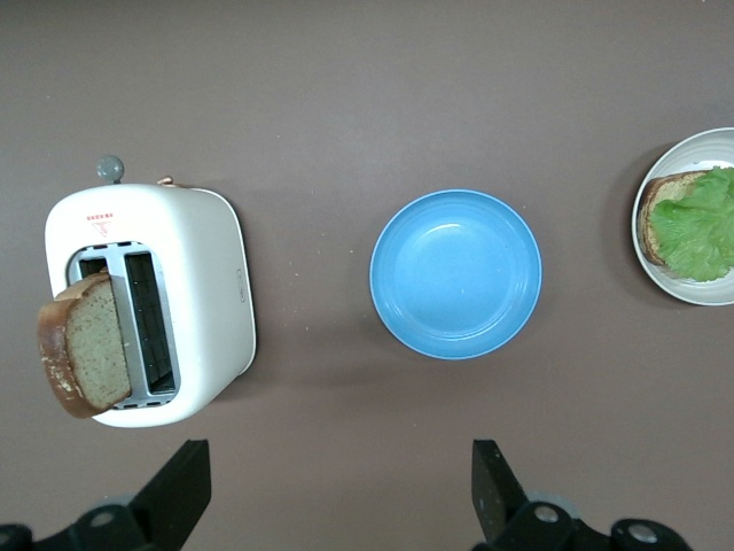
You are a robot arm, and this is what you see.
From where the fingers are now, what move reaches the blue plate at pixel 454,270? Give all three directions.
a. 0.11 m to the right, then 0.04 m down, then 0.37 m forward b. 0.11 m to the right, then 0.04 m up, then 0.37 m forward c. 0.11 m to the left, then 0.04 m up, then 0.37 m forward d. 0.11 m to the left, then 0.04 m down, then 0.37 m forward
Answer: b
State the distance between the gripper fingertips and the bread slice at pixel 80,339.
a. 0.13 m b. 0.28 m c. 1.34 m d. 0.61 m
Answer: b
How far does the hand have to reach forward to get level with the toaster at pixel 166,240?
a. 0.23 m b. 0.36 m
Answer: a
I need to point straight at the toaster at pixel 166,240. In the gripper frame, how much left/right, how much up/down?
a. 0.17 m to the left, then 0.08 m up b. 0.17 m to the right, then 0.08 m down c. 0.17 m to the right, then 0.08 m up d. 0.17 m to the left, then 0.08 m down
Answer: a
